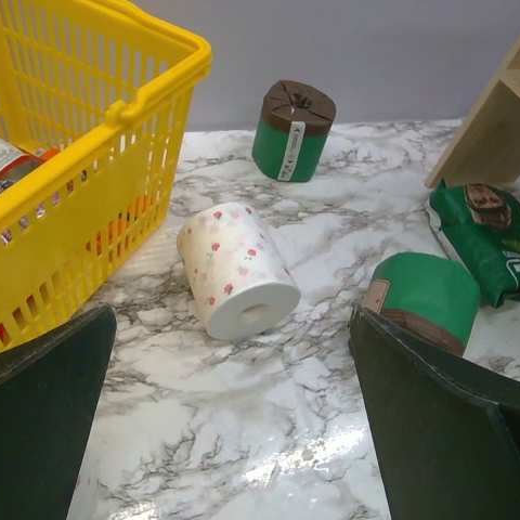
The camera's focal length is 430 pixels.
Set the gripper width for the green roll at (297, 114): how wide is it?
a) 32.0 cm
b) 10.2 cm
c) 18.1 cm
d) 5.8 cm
b
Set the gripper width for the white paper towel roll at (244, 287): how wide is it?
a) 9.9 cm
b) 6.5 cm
a
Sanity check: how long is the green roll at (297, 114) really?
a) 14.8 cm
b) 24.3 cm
a
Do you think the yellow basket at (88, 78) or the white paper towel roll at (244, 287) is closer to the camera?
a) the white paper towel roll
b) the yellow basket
a
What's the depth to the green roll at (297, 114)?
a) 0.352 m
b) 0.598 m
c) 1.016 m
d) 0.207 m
b
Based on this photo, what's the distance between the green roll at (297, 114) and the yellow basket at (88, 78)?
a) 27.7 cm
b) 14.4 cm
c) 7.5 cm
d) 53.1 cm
a
